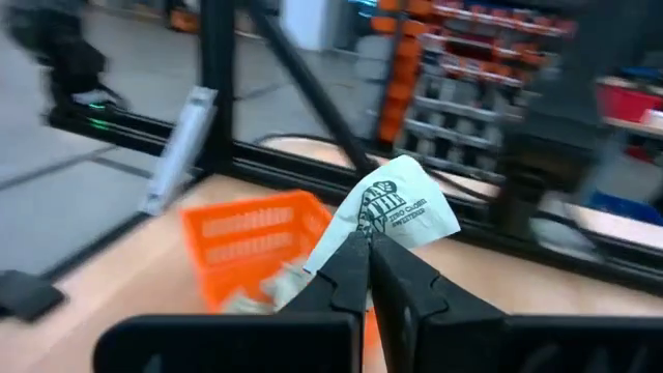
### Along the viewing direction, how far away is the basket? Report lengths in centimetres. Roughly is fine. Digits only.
29

